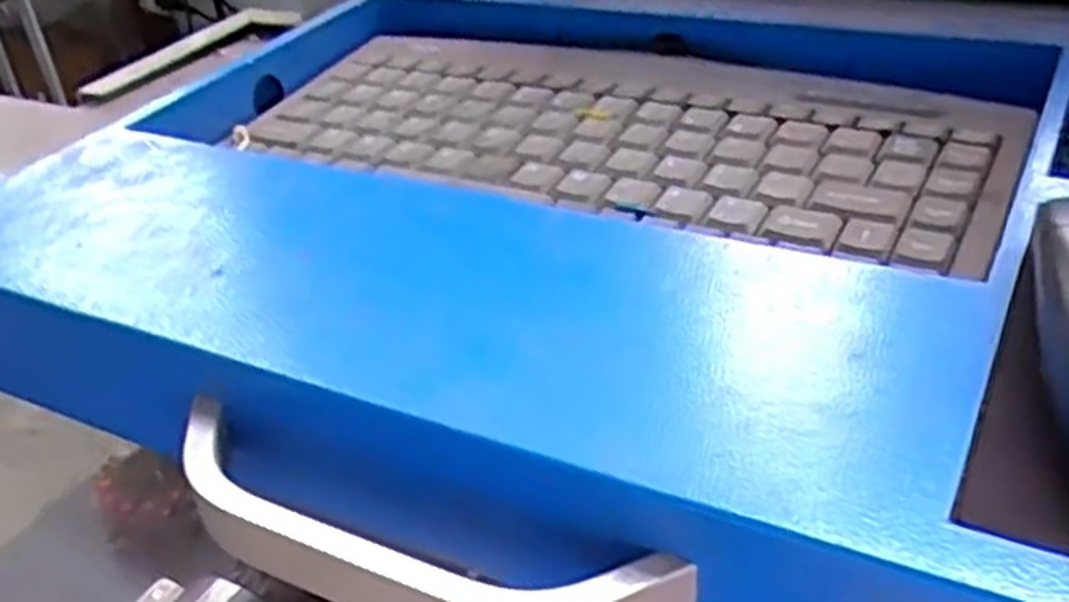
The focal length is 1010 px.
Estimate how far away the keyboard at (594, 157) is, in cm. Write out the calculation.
Edges: (317, 74), (1010, 194)
True size ≈ 26.8 cm
Apparent size = sqrt((1010 - 317)^2 + (194 - 74)^2) = 703 px
Depth = focal length * true size / apparent size = 1010 * 26.8 / 703 = 38.5 cm
